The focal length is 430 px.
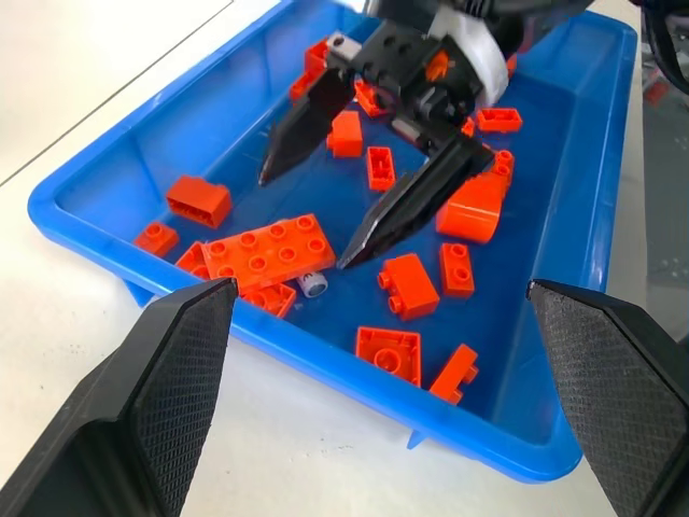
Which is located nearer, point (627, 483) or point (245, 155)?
point (627, 483)

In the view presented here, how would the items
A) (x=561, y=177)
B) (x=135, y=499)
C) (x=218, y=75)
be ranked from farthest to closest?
1. (x=561, y=177)
2. (x=218, y=75)
3. (x=135, y=499)

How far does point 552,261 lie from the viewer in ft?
0.75

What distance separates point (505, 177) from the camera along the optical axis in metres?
0.27

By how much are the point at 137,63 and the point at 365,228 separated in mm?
257

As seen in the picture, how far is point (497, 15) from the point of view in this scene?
0.17 metres

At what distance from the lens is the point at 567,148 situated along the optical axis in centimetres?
30.6

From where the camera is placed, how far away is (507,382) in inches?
7.98

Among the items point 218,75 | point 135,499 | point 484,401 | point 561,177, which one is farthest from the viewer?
point 561,177

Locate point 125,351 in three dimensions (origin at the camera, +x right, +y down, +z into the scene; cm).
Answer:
(-3.4, 1.4, 6.6)

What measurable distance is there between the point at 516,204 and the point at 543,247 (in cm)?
3.6

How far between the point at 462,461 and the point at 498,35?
19.0cm

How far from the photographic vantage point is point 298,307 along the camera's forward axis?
0.22 meters

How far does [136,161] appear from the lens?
0.21m

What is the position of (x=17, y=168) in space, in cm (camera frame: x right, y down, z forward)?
(-19.4, -5.4, 25.5)

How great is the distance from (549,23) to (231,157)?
7.38 inches

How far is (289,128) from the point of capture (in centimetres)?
22.0

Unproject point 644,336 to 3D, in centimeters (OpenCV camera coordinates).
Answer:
(4.9, 1.3, 6.8)

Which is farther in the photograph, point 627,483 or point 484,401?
point 484,401

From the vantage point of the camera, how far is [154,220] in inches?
9.27

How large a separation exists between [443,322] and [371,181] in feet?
0.31

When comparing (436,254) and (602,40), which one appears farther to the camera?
(602,40)

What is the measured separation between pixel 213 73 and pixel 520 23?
15.8cm
